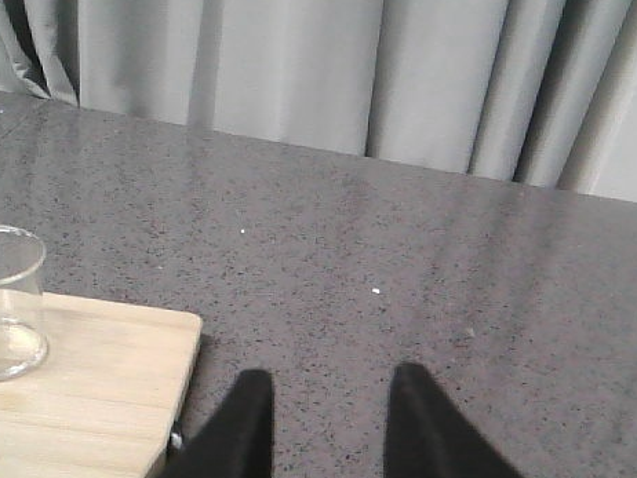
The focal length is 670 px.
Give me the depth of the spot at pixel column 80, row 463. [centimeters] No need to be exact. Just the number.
30

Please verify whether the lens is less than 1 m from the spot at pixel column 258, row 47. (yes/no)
Yes.

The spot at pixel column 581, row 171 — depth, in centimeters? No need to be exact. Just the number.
70

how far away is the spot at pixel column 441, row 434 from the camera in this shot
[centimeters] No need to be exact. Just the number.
9

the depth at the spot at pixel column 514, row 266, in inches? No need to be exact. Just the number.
22

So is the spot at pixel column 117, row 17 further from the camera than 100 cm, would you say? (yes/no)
No.

